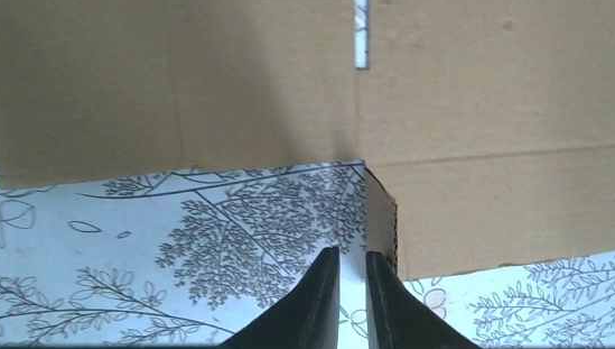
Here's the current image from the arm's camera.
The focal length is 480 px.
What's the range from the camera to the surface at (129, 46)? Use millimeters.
~139 mm

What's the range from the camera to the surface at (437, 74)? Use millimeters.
~160 mm

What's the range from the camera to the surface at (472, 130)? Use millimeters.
~167 mm

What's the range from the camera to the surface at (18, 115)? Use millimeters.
~140 mm

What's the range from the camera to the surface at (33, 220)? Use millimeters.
~153 mm

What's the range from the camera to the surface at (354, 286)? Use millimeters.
~179 mm

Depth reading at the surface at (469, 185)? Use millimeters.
~173 mm

